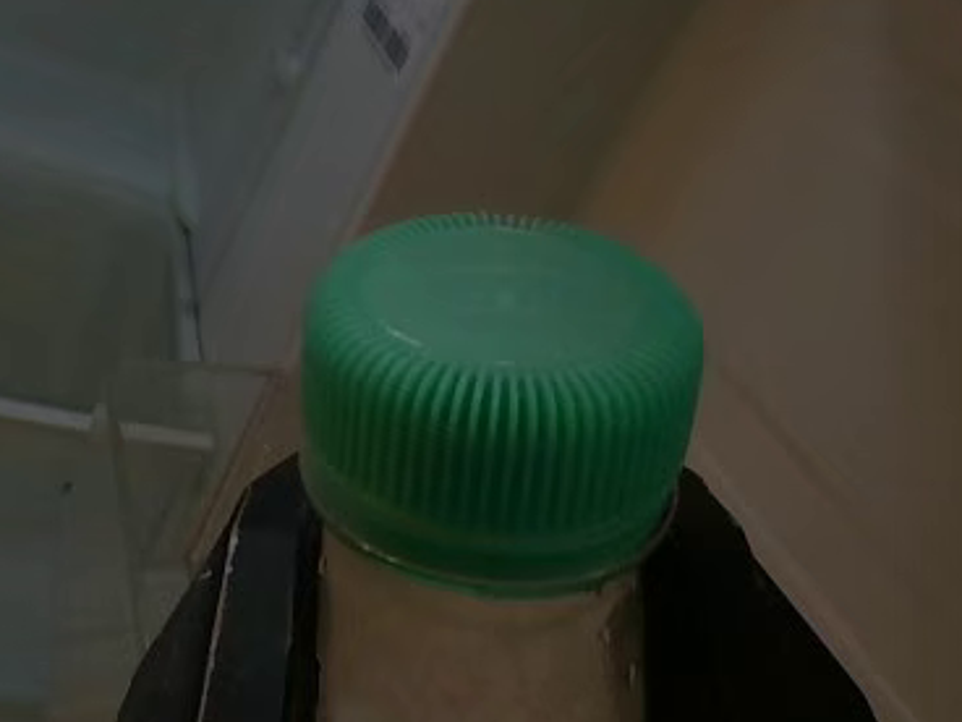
Input: Find the distance between the green ribbed cap and the camera. Round it. Spell it out.
Output: Six centimetres.
Input: Would the green ribbed cap go between two walls 4.2 centimetres apart?
Output: Yes.
